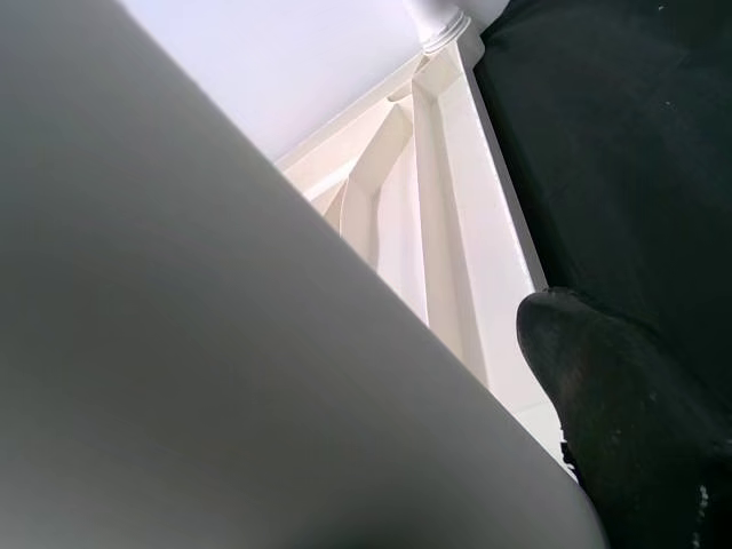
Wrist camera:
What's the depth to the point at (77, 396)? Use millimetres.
I'd say 43 millimetres.
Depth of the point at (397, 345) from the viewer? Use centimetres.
The point at (397, 345) sits about 6.1 centimetres away.
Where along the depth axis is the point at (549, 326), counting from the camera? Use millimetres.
I'd say 87 millimetres.
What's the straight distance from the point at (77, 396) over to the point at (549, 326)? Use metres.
~0.076 metres
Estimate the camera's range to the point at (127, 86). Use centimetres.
Around 4.7 centimetres.
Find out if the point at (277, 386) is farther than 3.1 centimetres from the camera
yes
